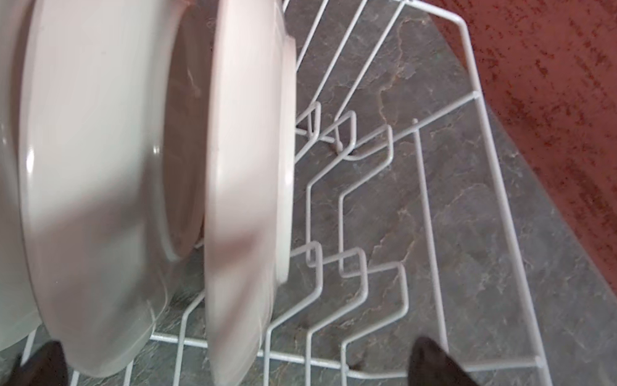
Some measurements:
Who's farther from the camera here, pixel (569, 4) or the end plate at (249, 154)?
pixel (569, 4)
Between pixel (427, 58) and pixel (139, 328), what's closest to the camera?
pixel (139, 328)
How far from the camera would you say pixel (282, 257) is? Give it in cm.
17
